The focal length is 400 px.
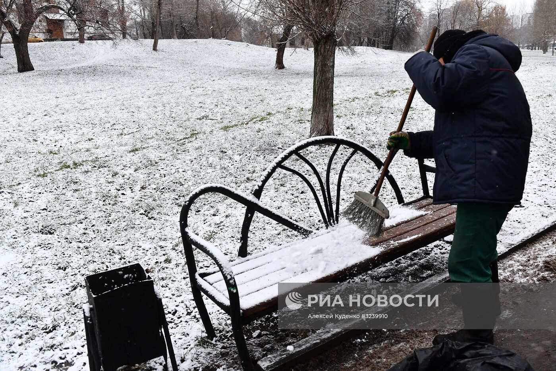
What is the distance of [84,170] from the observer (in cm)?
613

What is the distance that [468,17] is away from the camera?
3350 cm

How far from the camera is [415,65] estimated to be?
7.46 ft

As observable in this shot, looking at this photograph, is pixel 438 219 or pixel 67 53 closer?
pixel 438 219

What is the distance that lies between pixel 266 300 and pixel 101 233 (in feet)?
8.99

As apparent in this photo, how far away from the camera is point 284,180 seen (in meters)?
5.40

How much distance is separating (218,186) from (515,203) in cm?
175

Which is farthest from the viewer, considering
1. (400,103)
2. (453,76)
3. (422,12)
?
(422,12)

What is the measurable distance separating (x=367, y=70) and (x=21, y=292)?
2070 cm

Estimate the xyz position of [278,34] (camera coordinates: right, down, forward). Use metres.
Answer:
(0.03, -5.09, 13.38)

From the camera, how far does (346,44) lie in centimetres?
1931

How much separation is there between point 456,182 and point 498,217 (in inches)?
12.0

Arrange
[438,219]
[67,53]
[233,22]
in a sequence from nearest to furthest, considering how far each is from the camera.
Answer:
[438,219] → [233,22] → [67,53]

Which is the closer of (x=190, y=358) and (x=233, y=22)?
(x=190, y=358)

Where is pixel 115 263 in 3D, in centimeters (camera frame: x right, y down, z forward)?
(-152, 73, 372)

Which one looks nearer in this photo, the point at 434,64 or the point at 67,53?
the point at 434,64

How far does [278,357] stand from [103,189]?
12.9 feet

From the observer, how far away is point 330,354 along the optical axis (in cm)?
252

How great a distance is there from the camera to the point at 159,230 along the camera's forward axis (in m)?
4.31

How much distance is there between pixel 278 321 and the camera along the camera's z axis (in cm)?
289

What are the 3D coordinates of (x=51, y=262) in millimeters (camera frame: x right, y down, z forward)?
(-2147, 726, 3760)

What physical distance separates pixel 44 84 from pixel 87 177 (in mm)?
12836

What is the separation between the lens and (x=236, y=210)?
4719 mm
